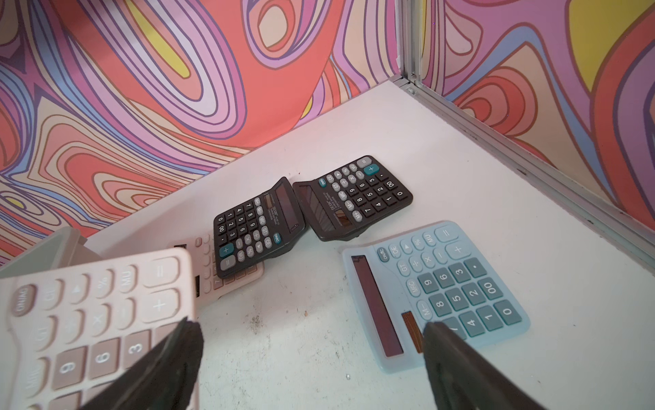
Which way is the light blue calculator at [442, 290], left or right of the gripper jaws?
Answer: right
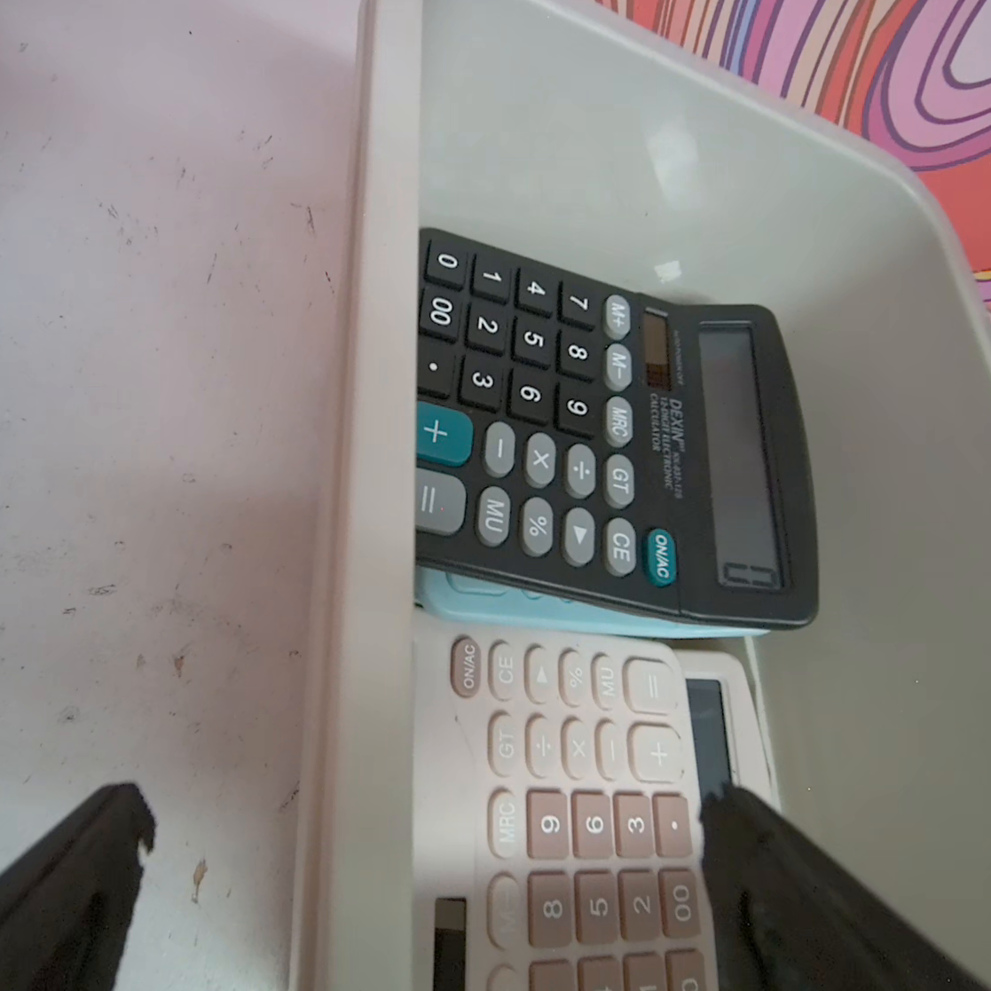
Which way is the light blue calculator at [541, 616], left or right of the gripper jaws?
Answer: right
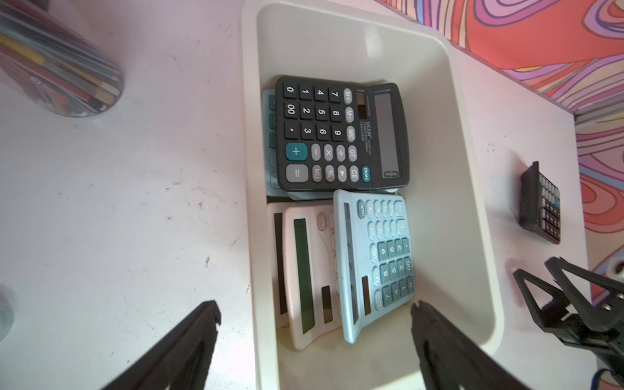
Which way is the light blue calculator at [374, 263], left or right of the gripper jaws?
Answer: right
